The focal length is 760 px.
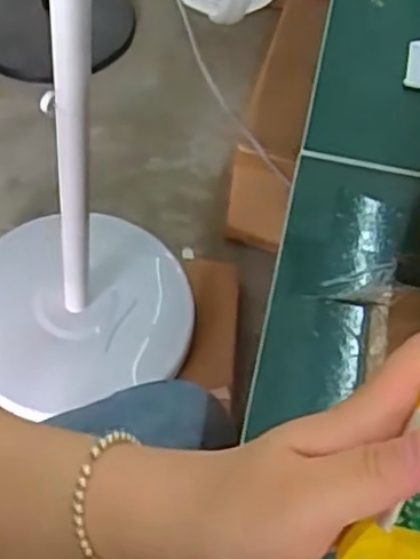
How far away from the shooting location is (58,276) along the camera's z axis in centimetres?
123.7

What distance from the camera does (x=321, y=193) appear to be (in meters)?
0.57

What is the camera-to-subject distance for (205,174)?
147.1cm

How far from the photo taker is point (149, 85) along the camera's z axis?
1.58m

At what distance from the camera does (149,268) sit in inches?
51.35

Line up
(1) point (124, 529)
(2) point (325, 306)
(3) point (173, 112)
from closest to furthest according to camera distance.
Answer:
(1) point (124, 529)
(2) point (325, 306)
(3) point (173, 112)

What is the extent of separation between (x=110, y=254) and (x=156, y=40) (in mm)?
559

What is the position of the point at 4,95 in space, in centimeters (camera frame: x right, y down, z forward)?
(-42.8, -38.3, 155.8)

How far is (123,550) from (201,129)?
1.28 meters

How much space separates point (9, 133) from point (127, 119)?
0.795ft

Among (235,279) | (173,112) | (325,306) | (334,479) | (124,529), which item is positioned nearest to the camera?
(334,479)

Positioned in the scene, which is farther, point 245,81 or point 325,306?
point 245,81

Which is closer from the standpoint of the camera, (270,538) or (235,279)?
(270,538)

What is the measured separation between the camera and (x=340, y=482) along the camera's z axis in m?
0.27

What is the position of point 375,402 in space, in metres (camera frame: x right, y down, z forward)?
(0.061, 0.045, 0.286)

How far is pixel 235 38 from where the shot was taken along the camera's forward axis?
159.5 cm

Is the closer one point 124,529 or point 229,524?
point 229,524

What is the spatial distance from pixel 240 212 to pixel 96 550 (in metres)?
1.03

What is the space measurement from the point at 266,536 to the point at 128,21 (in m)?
1.47

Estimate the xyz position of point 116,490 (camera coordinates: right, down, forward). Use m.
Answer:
(-0.037, 0.082, 0.307)

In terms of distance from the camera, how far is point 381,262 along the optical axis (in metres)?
0.54

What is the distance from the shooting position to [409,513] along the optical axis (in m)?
0.29
